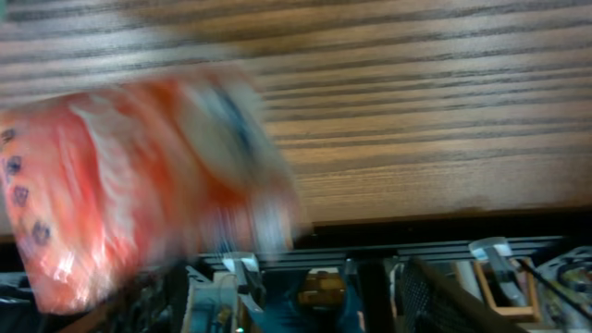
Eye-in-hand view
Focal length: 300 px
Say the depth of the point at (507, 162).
0.180 metres
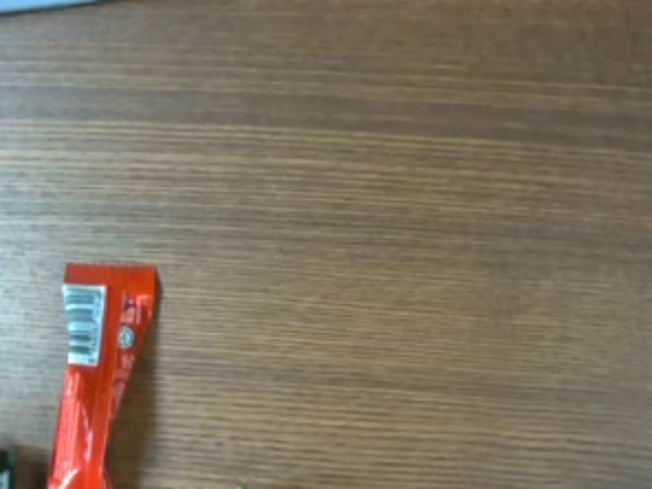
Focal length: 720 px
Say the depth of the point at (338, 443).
0.275 metres
